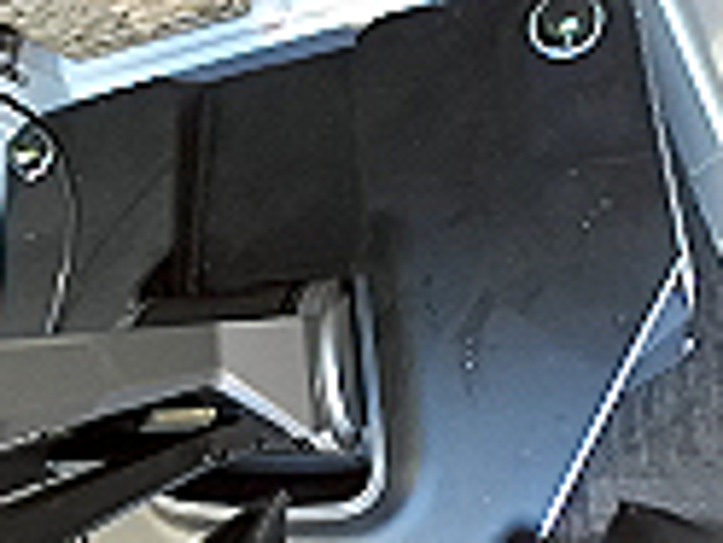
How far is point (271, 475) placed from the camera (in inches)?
17.52

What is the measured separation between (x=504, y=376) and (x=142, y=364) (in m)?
0.264

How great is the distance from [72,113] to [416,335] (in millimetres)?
448

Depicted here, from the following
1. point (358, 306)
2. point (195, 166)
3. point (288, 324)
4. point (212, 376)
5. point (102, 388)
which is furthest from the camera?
point (195, 166)

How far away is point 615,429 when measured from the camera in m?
0.625

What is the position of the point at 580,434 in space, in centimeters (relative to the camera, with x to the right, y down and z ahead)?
(15.4, 11.5, 35.5)

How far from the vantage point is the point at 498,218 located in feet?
1.311

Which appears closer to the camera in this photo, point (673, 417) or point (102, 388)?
point (102, 388)

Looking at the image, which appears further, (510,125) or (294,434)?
(510,125)

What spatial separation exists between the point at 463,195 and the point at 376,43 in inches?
6.58

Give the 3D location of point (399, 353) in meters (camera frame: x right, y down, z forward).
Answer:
(0.030, 0.065, 0.401)

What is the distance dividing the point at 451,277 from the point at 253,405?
0.634 ft

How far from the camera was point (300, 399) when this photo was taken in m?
0.307

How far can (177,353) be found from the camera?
0.225 metres

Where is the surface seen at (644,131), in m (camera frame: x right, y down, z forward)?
(0.210, -0.104, 0.379)

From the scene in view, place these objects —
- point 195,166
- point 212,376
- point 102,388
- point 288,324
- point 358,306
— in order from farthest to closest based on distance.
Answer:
point 195,166 > point 358,306 > point 288,324 > point 212,376 > point 102,388

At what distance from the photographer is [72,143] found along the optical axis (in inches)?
21.45

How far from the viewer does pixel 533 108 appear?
0.406 m

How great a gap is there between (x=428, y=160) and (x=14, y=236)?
452 millimetres

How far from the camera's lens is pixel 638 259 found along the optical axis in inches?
14.41

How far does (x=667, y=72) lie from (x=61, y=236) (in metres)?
0.651

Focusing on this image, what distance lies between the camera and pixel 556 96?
0.402m
